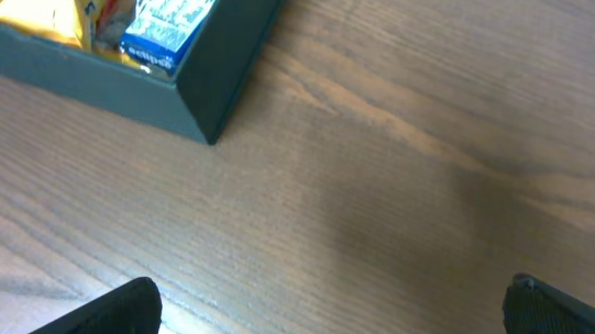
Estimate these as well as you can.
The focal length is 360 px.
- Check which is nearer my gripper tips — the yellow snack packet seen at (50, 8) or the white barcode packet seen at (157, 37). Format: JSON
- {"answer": "white barcode packet"}
